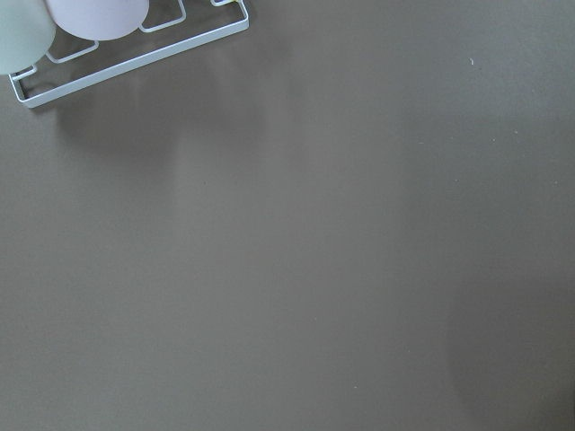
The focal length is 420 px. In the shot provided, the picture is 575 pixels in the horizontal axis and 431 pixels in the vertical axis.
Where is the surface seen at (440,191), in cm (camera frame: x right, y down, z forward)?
(14.8, -2.5, 40.4)

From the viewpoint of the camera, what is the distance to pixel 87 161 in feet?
1.276

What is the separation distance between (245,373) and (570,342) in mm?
303

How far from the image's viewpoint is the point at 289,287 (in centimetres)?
38.2

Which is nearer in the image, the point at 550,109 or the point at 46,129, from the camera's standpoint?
the point at 46,129

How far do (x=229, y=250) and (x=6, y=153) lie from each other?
0.739 feet

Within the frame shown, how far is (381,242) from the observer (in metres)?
0.393

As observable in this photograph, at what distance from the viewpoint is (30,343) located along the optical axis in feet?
1.187

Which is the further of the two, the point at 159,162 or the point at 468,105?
the point at 468,105

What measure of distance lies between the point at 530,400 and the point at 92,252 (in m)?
0.419

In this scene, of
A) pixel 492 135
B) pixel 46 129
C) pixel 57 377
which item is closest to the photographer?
pixel 57 377

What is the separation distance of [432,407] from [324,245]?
0.567 feet

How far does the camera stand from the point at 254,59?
414mm

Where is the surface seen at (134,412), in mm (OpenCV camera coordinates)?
(-132, 167, 358)

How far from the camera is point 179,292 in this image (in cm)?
37.6

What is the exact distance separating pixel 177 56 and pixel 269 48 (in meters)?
0.091

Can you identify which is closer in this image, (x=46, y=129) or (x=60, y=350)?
(x=60, y=350)

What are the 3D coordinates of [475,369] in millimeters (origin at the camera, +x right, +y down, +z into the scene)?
(171, 138, 380)

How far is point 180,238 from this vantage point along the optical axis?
0.383m

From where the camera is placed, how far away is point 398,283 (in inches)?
15.29

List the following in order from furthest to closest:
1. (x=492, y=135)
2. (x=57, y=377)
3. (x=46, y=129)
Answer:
1. (x=492, y=135)
2. (x=46, y=129)
3. (x=57, y=377)

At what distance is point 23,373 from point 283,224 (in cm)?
25.9

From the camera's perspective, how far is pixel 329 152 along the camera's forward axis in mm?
404
